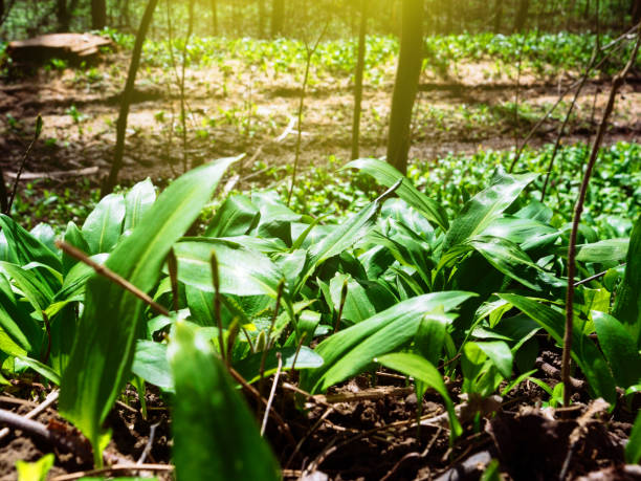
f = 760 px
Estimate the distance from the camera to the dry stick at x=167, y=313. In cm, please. 55.2 centimeters.
